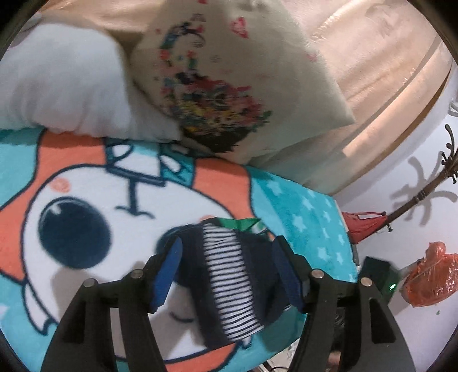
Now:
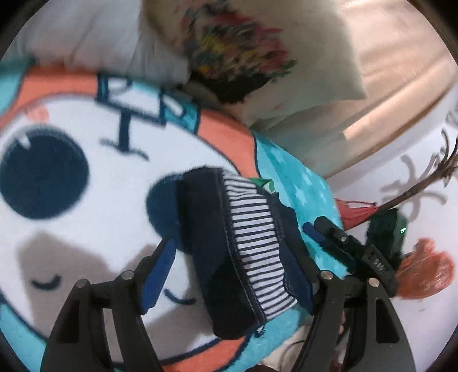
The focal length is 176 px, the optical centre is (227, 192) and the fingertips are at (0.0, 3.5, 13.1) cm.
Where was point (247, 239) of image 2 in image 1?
[220, 279]
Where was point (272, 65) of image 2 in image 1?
[250, 119]
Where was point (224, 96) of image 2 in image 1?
[215, 148]
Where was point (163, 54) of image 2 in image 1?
[154, 118]
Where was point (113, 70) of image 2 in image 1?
[115, 139]
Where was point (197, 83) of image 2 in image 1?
[189, 138]
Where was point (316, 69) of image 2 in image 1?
[293, 112]
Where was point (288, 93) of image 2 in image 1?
[271, 137]
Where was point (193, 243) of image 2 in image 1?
[190, 281]
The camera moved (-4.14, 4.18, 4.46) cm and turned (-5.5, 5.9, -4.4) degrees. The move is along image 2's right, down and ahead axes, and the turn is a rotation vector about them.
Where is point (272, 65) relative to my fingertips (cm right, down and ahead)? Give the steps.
In image 1: (250, 119)
Lens distortion: too large to triangulate
Estimated depth ≈ 18.1 cm
Right of the camera ≈ 5.9 cm
Down from the camera ≈ -16.5 cm
From the fingertips = (right, down, depth) − fingertips = (5.9, -16.5, 18.1) − (0.0, 3.5, 13.1) = (5.9, -20.0, 5.0) cm
Would closing now pinch that exact spot? no
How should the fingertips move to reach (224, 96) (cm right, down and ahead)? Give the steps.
In image 1: (215, 148)
Lens distortion: too large to triangulate
Estimated depth ≈ 24.6 cm
Right of the camera ≈ -0.4 cm
Down from the camera ≈ -14.9 cm
From the fingertips = (right, down, depth) − fingertips = (-0.4, -14.9, 24.6) − (0.0, 3.5, 13.1) = (-0.4, -18.4, 11.5) cm
Would closing now pinch that exact spot? no
